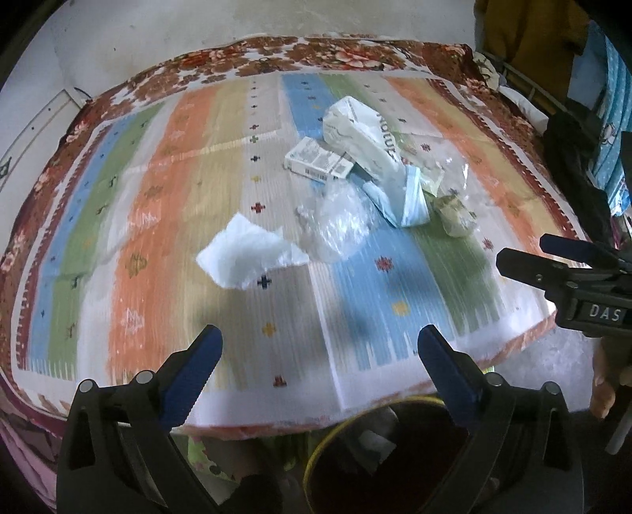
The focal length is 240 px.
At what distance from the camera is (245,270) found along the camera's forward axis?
0.884ft

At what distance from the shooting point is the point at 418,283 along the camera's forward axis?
277mm

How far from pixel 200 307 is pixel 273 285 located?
0.091 m

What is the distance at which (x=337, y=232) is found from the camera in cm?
25.1

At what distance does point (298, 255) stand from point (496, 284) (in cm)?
28.3

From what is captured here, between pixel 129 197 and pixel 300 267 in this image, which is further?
pixel 129 197

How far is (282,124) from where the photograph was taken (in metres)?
0.434

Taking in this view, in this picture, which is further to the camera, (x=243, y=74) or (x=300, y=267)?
(x=243, y=74)

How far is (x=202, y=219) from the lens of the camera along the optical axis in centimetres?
31.8

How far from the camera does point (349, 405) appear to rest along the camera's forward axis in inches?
8.43

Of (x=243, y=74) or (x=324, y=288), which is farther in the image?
(x=243, y=74)

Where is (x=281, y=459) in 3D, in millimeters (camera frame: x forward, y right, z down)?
(431, -92, 472)

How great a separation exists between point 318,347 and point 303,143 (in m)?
0.312

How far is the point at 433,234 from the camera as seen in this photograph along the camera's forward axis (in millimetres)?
321

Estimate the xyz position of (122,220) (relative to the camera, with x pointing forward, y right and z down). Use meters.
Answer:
(0.315, -0.344, -0.071)

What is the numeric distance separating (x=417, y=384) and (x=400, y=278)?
0.127m

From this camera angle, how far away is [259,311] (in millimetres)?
255

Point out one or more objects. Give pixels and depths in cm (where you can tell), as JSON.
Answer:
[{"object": "striped mat", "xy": [166, 221], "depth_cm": 31.5}, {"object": "crumpled clear plastic bag", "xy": [335, 221]}, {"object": "small carton", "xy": [316, 160], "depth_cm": 34.7}, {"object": "blue face mask", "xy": [407, 197], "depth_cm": 28.7}, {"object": "white tissue", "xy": [249, 256], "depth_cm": 26.9}, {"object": "floral bedsheet", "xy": [277, 51]}]
